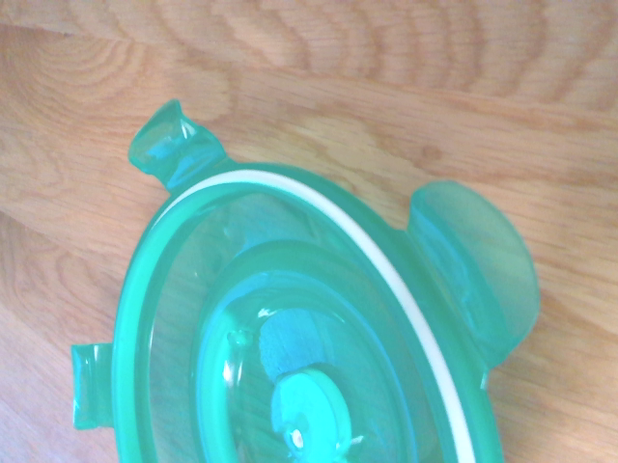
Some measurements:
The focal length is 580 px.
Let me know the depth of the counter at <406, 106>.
16.5 cm.

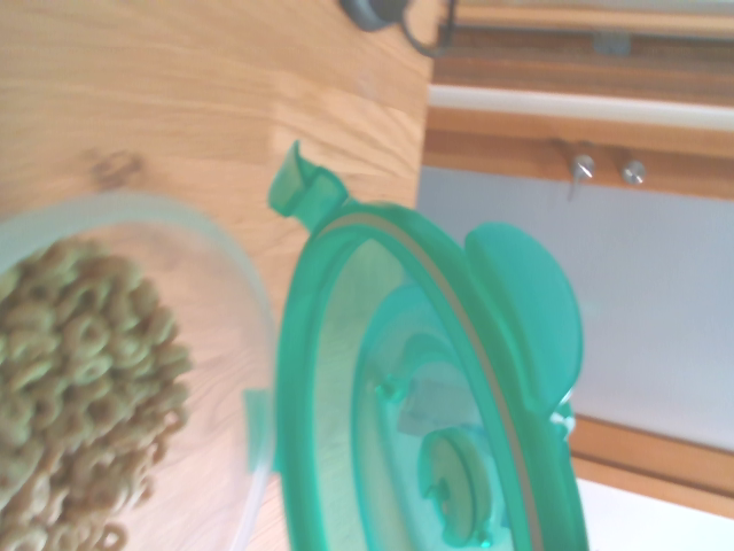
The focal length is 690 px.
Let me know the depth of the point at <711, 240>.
166.6 cm.

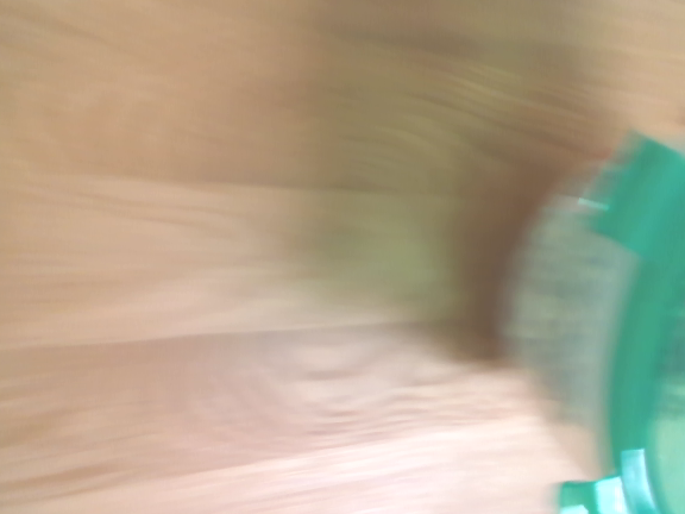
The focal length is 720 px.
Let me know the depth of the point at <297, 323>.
27.7 cm.

